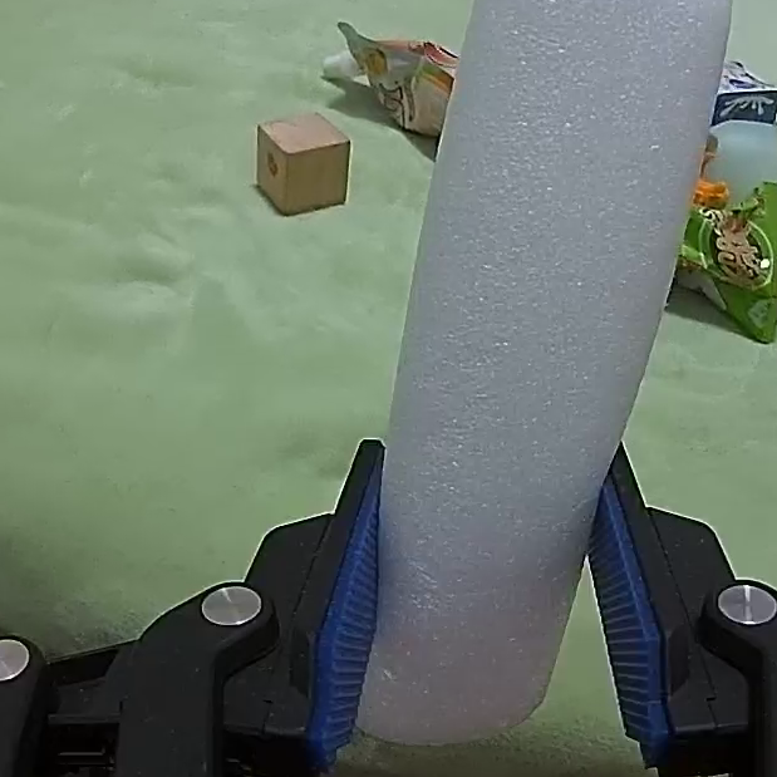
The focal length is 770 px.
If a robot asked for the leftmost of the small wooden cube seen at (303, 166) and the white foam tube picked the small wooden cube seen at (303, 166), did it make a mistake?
no
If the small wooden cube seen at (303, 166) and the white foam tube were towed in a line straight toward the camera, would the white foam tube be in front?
yes
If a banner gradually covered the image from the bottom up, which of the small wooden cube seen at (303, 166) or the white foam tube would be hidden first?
the white foam tube
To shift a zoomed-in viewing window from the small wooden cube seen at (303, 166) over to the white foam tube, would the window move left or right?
right
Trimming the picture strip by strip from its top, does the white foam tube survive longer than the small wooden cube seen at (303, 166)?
yes
